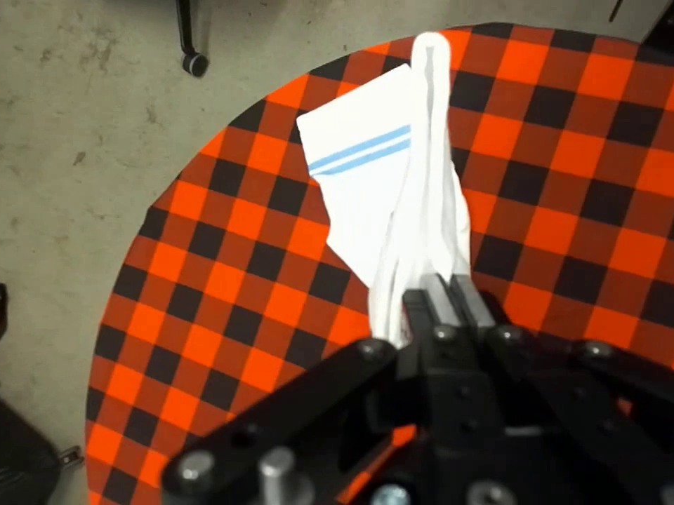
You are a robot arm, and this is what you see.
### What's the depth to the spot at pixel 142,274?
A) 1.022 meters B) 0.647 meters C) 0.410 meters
B

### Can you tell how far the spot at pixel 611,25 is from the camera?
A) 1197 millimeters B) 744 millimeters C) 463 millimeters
A

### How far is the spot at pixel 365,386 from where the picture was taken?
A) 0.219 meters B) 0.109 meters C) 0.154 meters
B

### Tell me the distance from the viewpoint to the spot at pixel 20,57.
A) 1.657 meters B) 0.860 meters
A

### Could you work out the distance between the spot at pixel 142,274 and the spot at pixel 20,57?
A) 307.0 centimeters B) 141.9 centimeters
B

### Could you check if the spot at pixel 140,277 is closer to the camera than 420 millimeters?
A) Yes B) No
B

